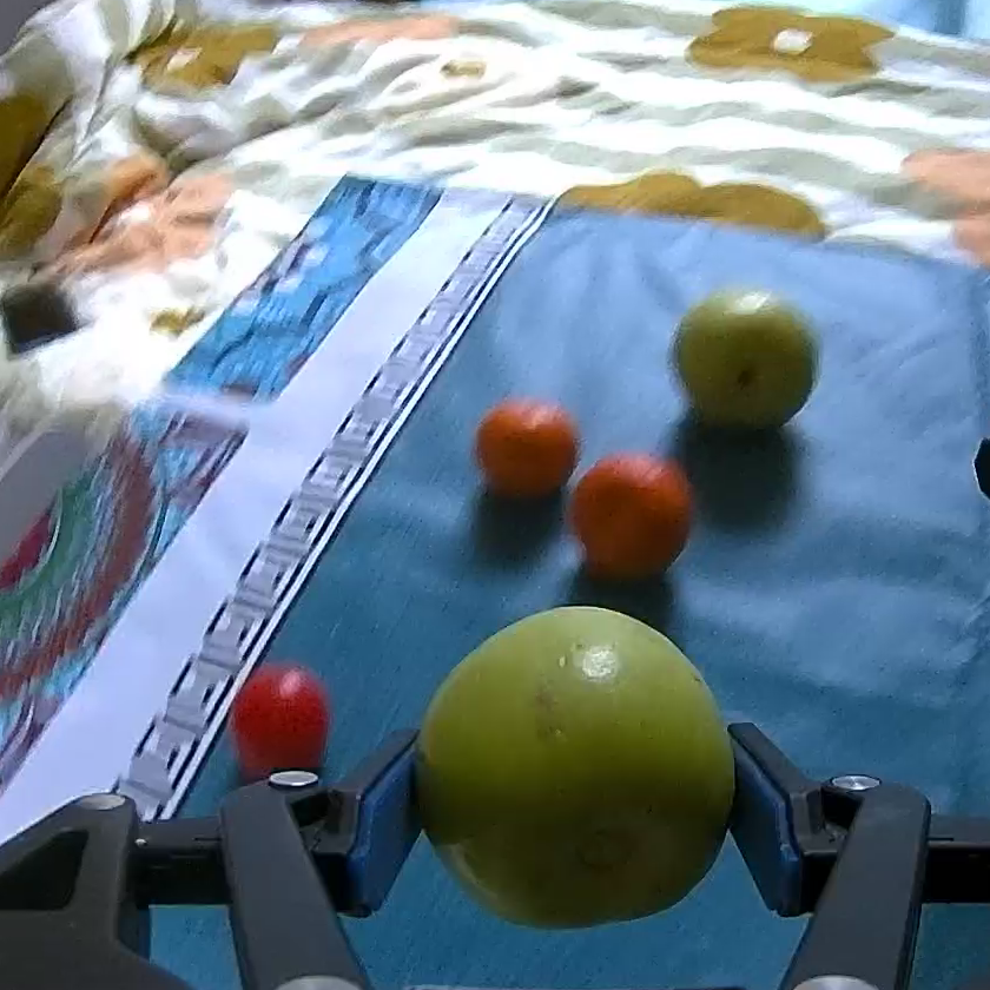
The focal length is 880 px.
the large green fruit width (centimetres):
4.5
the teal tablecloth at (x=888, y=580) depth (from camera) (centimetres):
28.0
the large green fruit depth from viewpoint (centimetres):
11.3
